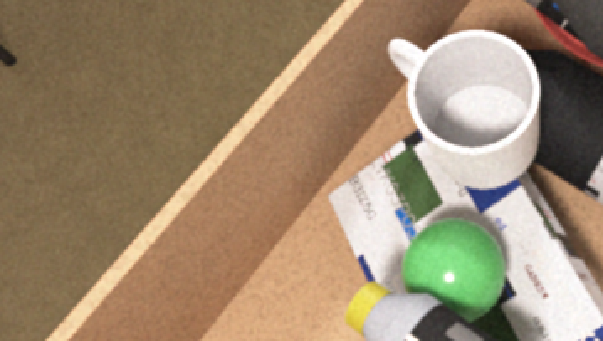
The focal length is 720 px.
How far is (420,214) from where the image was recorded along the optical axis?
0.524 m

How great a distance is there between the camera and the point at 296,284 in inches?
23.61

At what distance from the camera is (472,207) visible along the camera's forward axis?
0.500 m

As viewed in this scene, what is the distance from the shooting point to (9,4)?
196.1 cm

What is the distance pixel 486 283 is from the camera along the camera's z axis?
0.435m

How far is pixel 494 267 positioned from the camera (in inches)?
17.30

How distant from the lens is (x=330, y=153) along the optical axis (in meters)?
0.593

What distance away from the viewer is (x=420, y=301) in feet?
1.365
